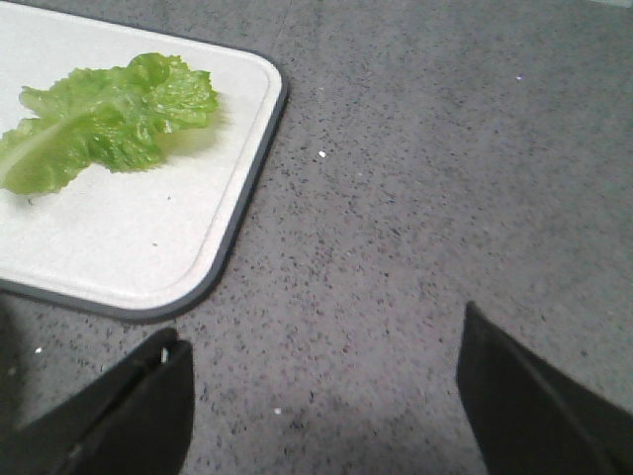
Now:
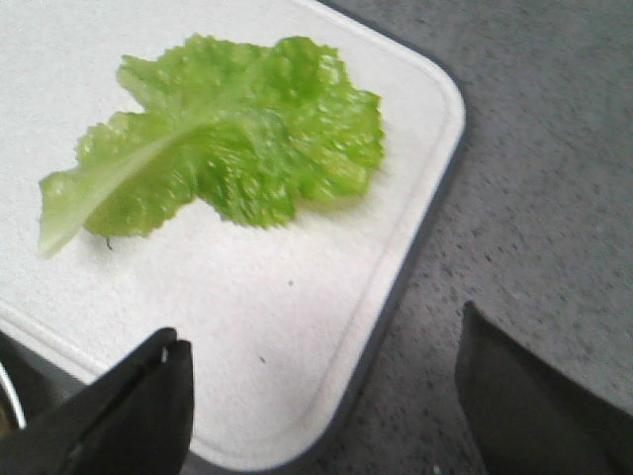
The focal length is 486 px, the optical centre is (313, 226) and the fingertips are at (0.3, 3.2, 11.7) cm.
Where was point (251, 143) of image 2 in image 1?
[120, 112]
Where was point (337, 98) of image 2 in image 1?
[180, 78]
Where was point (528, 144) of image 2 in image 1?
[333, 91]
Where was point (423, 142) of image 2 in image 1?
[254, 101]
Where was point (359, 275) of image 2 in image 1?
[219, 184]
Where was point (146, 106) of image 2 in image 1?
[45, 115]
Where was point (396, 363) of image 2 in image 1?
[256, 232]
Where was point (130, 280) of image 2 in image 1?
[49, 219]
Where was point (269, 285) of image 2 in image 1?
[153, 202]
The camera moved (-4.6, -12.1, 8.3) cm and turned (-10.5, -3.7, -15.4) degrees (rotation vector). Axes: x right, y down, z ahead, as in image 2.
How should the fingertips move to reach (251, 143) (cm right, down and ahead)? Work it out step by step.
In image 1: (120, 112)
Lens distortion: small
With the camera's turn undone = (120, 112) rotated by (10.5, 3.7, 15.4) degrees = (194, -29)
Disparity in y = -29 - 143 = -172 px
Pixels from centre = -29 - 226 = -255 px
Depth = (focal length × move down - pixels from centre × move ahead) / disparity = (486 × (-12.1) - (-255) × 8.3) / (-172) = (-5880.6 - (-2116.5)) / (-172) = -3764.1 / (-172) = 21.9 cm
Right of the camera = (x - centre x) × depth / focal length = (251 - 313) × 21.9 / 486 = -2.8 cm
Down from the camera = (y - centre y) × depth / focal length = (143 - 226) × 21.9 / 486 = -3.7 cm
From the fingertips = (right, down, depth) - fingertips = (-2.8, -3.7, 21.9) - (0.3, 3.2, 11.7) = (-3.1, -6.9, 10.2) cm
If I closed now, would that point be between the fingertips? no
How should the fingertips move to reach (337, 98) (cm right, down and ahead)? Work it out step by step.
In image 1: (180, 78)
Lens distortion: small
With the camera's turn undone = (180, 78) rotated by (10.5, 3.7, 15.4) degrees = (263, -52)
Disparity in y = -52 - 98 = -150 px
Pixels from centre = -52 - 226 = -278 px
Depth = (focal length × move down - pixels from centre × move ahead) / disparity = (486 × (-12.1) - (-278) × 8.3) / (-150) = (-5880.6 - (-2307.4)) / (-150) = -3573.2 / (-150) = 23.8 cm
Right of the camera = (x - centre x) × depth / focal length = (337 - 313) × 23.8 / 486 = 1.2 cm
Down from the camera = (y - centre y) × depth / focal length = (98 - 226) × 23.8 / 486 = -6.3 cm
From the fingertips = (right, down, depth) - fingertips = (1.2, -6.3, 23.8) - (0.3, 3.2, 11.7) = (0.9, -9.5, 12.1) cm
If I closed now, would that point be between the fingertips? no
